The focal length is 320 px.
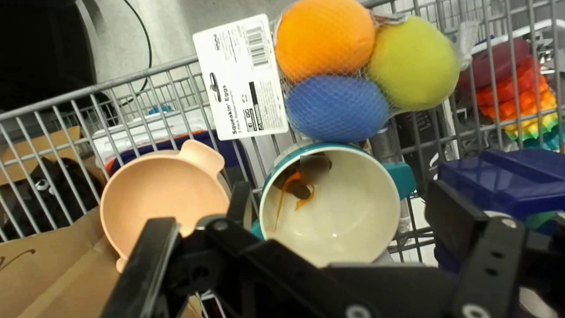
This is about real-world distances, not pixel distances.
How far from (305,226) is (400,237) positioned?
10.6 cm

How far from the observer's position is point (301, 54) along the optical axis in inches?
10.18

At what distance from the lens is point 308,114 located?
265 mm

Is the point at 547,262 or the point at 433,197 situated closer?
the point at 547,262

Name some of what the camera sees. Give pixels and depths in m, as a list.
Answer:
- salmon-pink bowl (160, 190): 0.336 m
- cardboard tag (240, 79): 0.293 m
- bear plush toy (302, 189): 0.325 m
- cream-white bowl (353, 207): 0.346 m
- toy eggs (353, 64): 0.263 m

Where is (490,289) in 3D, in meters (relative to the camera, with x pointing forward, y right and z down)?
(0.077, 0.050, 0.031)

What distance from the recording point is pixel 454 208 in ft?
0.448

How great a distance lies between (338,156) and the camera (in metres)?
0.322

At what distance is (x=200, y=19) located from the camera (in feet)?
3.177

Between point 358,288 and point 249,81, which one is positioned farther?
point 249,81

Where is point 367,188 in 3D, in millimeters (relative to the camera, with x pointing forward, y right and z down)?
(331, 88, 30)

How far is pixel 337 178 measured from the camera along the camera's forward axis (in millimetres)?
341

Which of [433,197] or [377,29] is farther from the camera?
[377,29]

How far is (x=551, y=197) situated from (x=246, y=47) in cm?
24.4

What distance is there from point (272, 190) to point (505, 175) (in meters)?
0.196

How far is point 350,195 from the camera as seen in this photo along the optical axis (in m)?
0.345

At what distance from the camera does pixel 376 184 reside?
311 mm

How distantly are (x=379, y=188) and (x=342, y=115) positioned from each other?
90 mm
